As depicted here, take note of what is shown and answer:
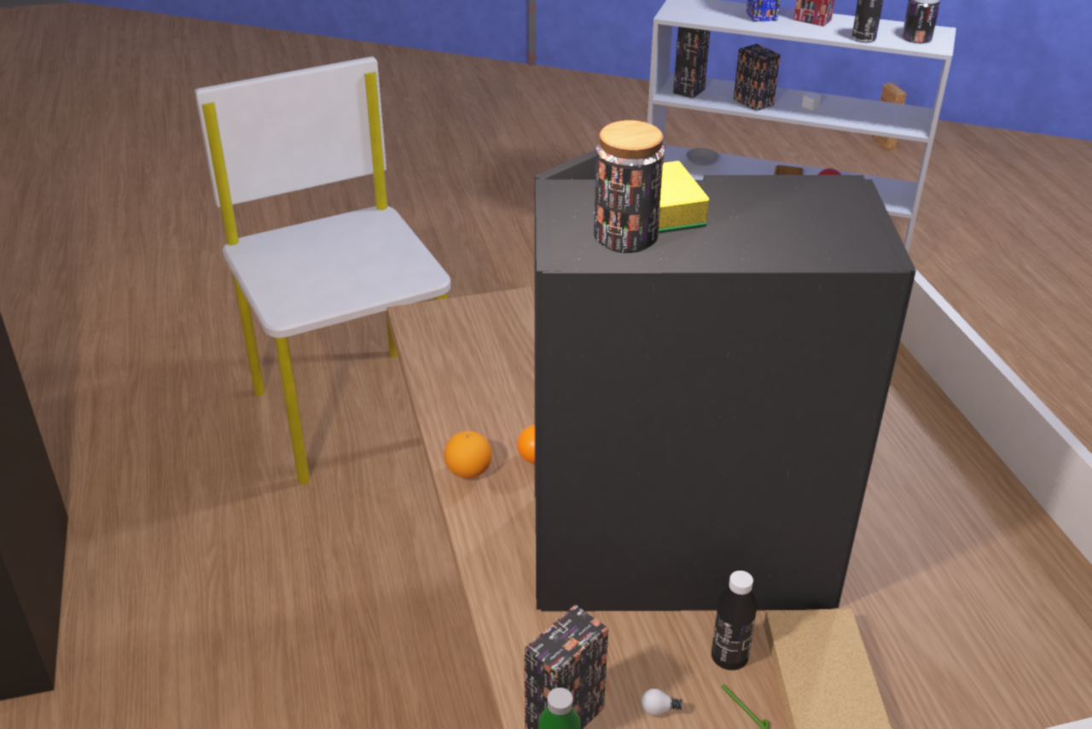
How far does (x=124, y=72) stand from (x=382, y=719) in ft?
11.081

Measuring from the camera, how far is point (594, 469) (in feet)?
5.147

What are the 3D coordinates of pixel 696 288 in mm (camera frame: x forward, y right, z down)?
(1397, 178, -90)

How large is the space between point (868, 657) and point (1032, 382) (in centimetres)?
179.5

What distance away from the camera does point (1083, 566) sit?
71.50 inches

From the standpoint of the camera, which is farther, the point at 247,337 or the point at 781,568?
the point at 247,337

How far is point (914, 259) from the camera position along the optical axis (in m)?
3.661

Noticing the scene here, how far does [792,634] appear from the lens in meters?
1.665

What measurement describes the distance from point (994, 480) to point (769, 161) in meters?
1.856

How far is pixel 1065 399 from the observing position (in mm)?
3111

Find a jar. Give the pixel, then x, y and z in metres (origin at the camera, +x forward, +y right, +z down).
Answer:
[628,186], at (1.358, 0.095, -0.205)

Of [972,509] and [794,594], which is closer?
[794,594]

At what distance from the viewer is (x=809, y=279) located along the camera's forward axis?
1392 millimetres

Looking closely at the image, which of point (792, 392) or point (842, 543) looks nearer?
point (792, 392)

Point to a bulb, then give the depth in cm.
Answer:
(659, 702), 157.4 cm

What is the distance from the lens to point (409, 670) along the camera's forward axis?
2396mm

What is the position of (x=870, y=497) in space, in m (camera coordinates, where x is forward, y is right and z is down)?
(1.936, 0.532, 0.218)

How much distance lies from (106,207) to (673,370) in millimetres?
2955

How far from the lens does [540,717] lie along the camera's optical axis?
145.6cm
